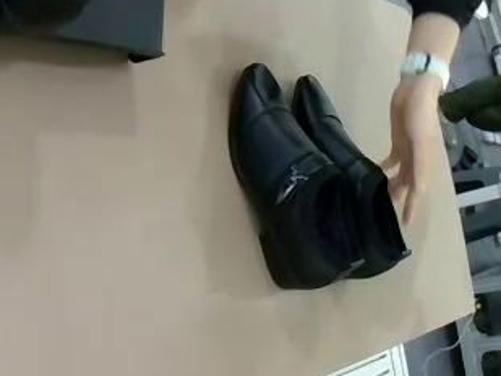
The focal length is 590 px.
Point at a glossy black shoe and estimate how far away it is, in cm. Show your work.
Position in the image: (385, 248)
Edges: (315, 77), (385, 271)
Apparent span = sqrt((385 - 315)^2 + (271 - 77)^2) = 206 px
Actual span: about 26.7 cm
Depth = focal length * actual span / apparent span = 590 * 26.7 / 206 = 76.5 cm
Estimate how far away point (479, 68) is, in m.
3.902
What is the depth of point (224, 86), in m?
0.672
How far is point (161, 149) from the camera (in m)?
0.593
